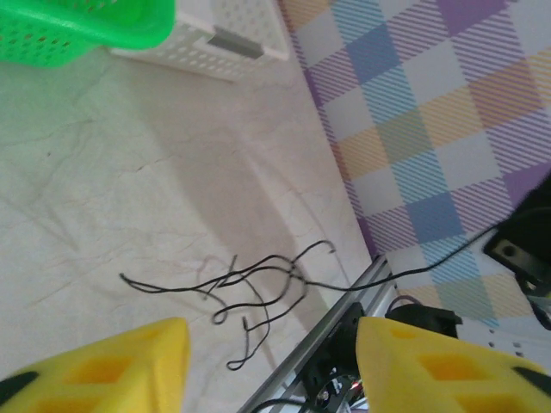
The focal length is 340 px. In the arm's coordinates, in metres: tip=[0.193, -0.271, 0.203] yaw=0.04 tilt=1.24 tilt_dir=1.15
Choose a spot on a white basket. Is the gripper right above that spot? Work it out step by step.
White basket: pixel (220, 39)
Going straight down, the gripper lands at: (14, 377)
Gap right in the picture ≈ 0.041 m
Gap up in the picture ≈ 0.280 m
Picture right, in the arm's axes = (cos(yaw), sin(yaw)) = (cos(0.04), sin(0.04)) = (0.999, 0.040)
Picture up, in the arm's axes = (-sin(yaw), cos(yaw)) = (-0.040, 0.999)
Move = gap right × picture right + gap up × picture up = 0.041 × (0.999, 0.040) + 0.280 × (-0.040, 0.999) = (0.030, 0.281) m
Goal = tip + move = (0.193, -0.271) + (0.030, 0.281) = (0.223, 0.010) m
Distance to move = √(0.030² + 0.281²) = 0.283 m
Lined up (within 0.02 m)? 0.283 ≥ 0.02, so no
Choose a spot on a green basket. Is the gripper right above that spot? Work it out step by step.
Green basket: pixel (58, 25)
Going straight down, the gripper lands at: (14, 377)
Gap right in the picture ≈ -0.067 m, after correcting for the viewing angle (in raw pixels, the point is right of the landing spot)
Gap up in the picture ≈ 0.145 m
Picture right, in the arm's axes = (cos(yaw), sin(yaw)) = (cos(0.04), sin(0.04)) = (0.999, 0.040)
Picture up, in the arm's axes = (-sin(yaw), cos(yaw)) = (-0.040, 0.999)
Move = gap right × picture right + gap up × picture up = -0.067 × (0.999, 0.040) + 0.145 × (-0.040, 0.999) = (-0.073, 0.142) m
Goal = tip + move = (0.193, -0.271) + (-0.073, 0.142) = (0.120, -0.129) m
Distance to move = √((-0.073)² + 0.142²) = 0.160 m
Lined up (within 0.02 m)? 0.160 ≥ 0.02, so no
